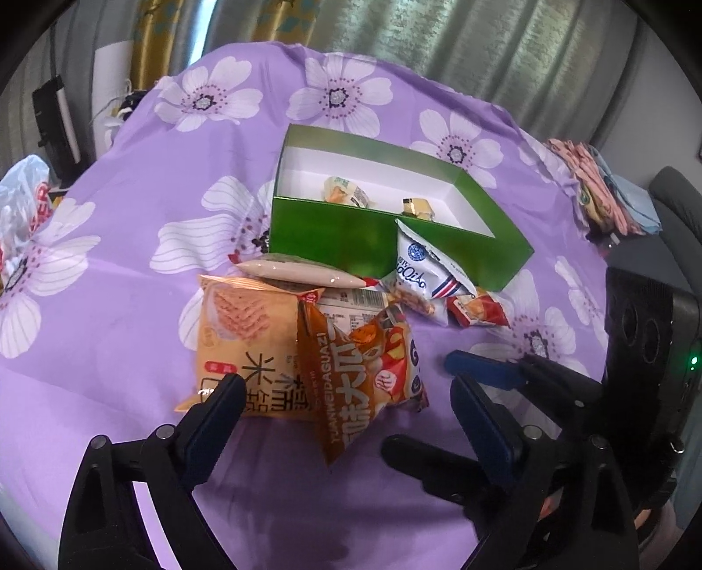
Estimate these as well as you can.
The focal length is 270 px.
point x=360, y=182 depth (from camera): 37.0 centimetres
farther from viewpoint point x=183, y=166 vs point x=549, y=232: point x=549, y=232
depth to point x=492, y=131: 50.9 centimetres
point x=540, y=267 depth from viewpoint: 38.5 centimetres
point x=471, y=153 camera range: 53.5 centimetres
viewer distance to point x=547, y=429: 18.1 centimetres
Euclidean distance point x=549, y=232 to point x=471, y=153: 28.9 centimetres
